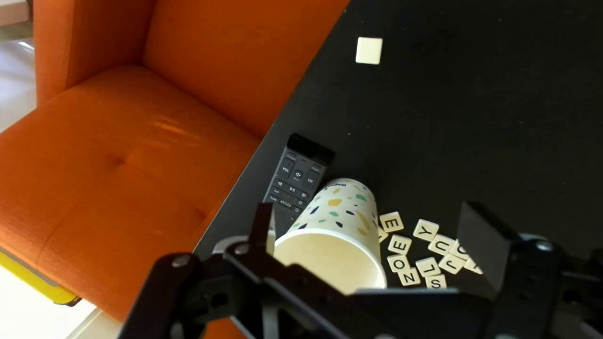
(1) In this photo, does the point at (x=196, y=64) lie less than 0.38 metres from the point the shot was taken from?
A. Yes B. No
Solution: B.
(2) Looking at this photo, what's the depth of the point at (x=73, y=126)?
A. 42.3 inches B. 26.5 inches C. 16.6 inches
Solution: B.
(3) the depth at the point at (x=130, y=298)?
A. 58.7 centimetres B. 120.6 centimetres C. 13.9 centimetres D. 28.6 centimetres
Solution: A.
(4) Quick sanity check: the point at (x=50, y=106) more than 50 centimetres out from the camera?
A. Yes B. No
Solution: A.
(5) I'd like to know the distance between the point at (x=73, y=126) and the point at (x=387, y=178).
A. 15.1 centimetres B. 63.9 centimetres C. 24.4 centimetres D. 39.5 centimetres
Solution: B.
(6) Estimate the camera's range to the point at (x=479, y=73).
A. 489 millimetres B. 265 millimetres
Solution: B.
